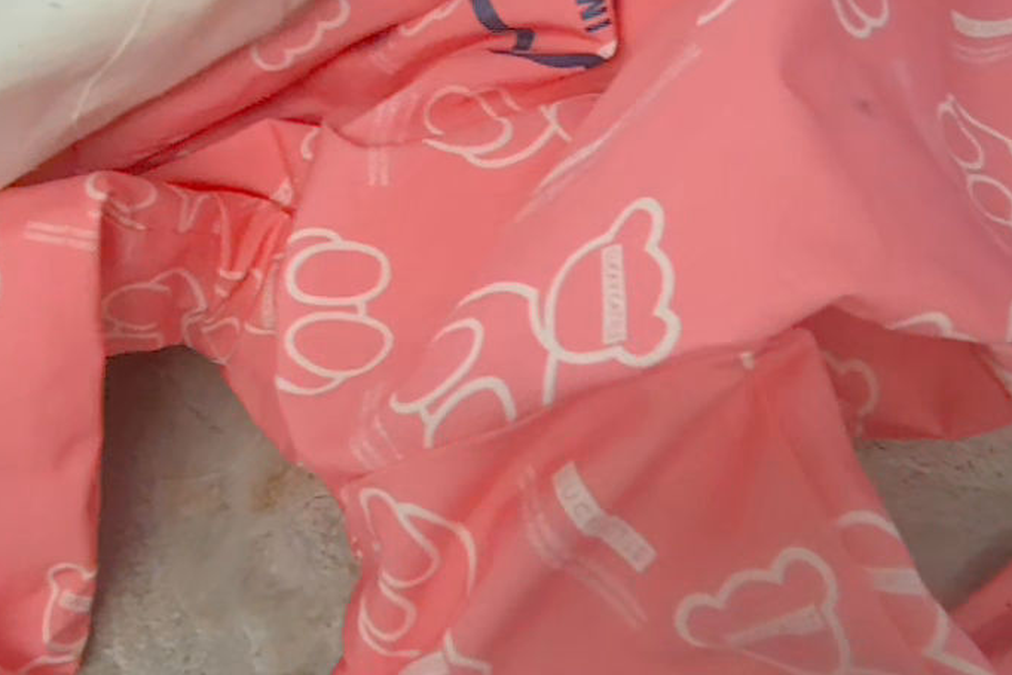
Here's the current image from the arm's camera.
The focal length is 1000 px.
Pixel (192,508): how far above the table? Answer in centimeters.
0.0 cm

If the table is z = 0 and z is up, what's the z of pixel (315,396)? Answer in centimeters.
9.1 cm

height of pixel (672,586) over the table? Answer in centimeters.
8.8 cm

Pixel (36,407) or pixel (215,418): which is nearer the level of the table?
pixel (215,418)

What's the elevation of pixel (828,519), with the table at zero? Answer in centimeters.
9.5 cm

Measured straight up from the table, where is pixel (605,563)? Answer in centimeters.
9.5 cm

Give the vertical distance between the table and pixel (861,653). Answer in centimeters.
8.6 cm

